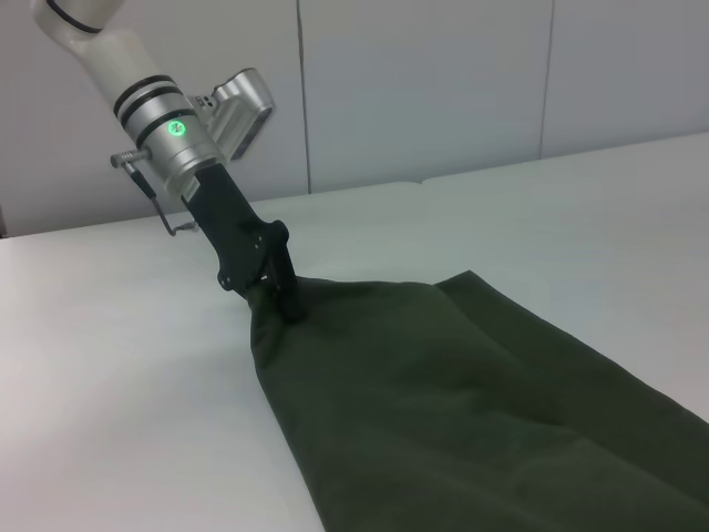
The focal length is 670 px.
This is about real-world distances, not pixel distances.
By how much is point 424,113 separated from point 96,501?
749 mm

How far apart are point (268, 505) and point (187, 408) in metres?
0.12

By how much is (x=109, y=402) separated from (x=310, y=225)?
400 millimetres

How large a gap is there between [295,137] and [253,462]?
604mm

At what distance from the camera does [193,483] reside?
42.1 centimetres

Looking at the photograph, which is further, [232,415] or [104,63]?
[104,63]

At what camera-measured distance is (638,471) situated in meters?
0.41

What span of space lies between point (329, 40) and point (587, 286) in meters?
0.49

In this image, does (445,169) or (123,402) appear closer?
(123,402)

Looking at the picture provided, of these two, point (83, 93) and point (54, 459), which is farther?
point (83, 93)

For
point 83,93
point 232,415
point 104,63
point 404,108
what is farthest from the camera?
point 404,108

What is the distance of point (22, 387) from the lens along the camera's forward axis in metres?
0.53

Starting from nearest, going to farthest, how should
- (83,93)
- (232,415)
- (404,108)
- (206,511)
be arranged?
(206,511)
(232,415)
(83,93)
(404,108)

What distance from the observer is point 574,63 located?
3.477 ft

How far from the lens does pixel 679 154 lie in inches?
42.76

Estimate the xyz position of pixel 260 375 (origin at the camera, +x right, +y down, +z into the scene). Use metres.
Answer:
(-0.078, 0.084, 0.523)

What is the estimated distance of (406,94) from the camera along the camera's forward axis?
985 mm

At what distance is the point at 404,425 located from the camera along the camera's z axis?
46.2cm

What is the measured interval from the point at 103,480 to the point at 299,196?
23.37 inches

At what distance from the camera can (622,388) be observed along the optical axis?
0.49 meters

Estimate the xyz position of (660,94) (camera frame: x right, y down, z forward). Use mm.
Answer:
(504, -291, 1141)

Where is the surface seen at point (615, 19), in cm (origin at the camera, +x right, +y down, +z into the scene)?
(39.3, -38.5, 105.1)

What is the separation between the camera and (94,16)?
560 mm
